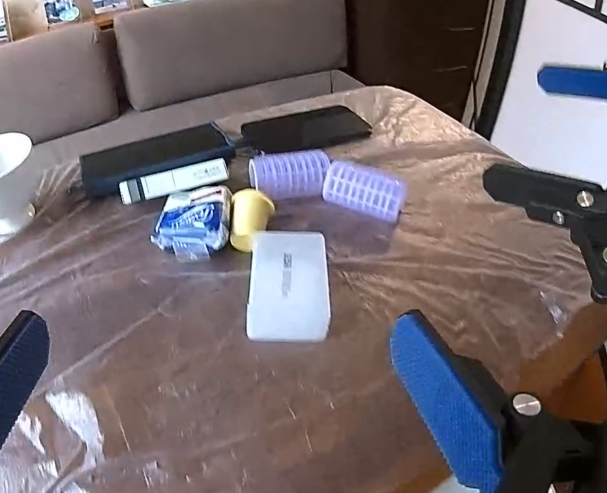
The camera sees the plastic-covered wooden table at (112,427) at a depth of 21 cm.
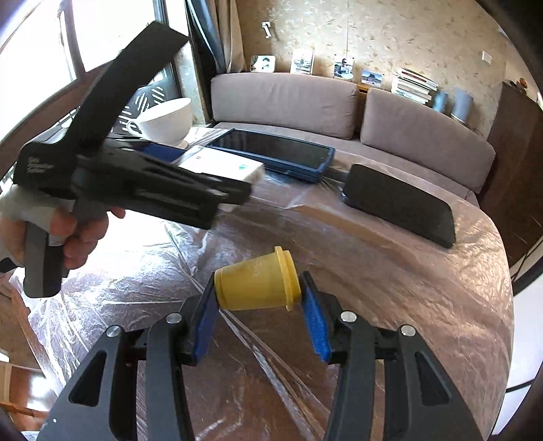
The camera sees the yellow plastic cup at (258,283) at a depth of 10 cm.
